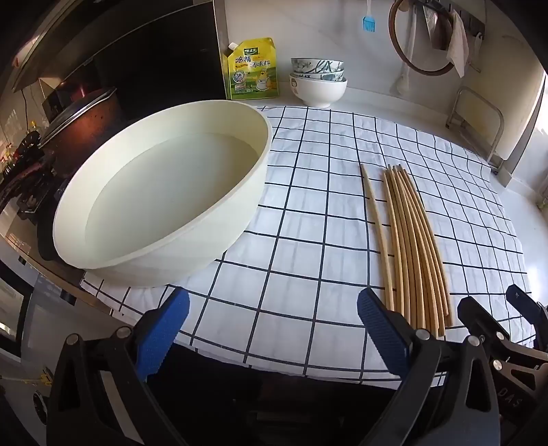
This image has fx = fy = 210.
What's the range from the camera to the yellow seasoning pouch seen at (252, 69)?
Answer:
41.7 cm
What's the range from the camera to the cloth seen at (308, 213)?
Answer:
23.0 cm
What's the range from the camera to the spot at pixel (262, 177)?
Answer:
17.9 cm
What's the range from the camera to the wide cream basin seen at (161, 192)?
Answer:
22.8 cm
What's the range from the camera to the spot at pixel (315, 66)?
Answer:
31.6 cm
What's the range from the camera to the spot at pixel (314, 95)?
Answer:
37.8 cm
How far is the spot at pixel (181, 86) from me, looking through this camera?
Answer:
41.1 cm
